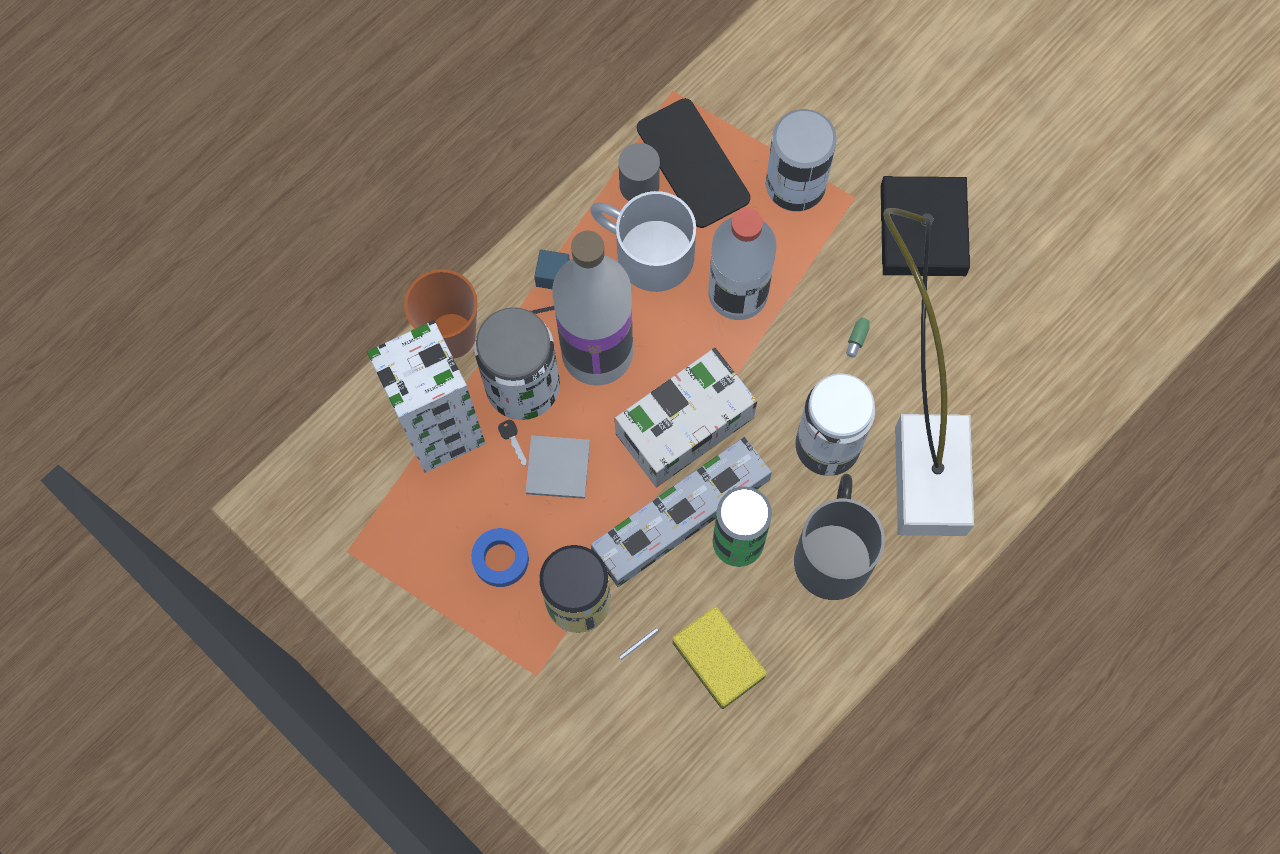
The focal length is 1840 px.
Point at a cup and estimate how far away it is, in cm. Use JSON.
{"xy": [444, 307], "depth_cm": 193.7}
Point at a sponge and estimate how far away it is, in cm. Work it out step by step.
Position in the image: (719, 657)
Edge pixels: (692, 622), (745, 692)
Apparent size = √((745 - 692)² + (692 - 622)²) = 88 px
Real size ≈ 8.7 cm
Depth = focal length × real size / apparent size = 1840 × 8.7 / 88 = 181.9 cm
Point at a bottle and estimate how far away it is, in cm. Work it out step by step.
Position in the image: (593, 313)
Edge pixels: (555, 310), (631, 305)
Apparent size = √((631 - 555)² + (310 - 305)²) = 76 px
Real size ≈ 7.3 cm
Depth = focal length × real size / apparent size = 1840 × 7.3 / 76 = 176.7 cm
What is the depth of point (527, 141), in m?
2.849
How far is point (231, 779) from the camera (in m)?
2.583
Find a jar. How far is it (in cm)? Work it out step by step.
Position in the image: (835, 424)
Edge pixels: (802, 413), (867, 435)
Apparent size = √((867 - 802)² + (435 - 413)²) = 69 px
Real size ≈ 6.7 cm
Depth = focal length × real size / apparent size = 1840 × 6.7 / 69 = 178.7 cm
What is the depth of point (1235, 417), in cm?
271.9
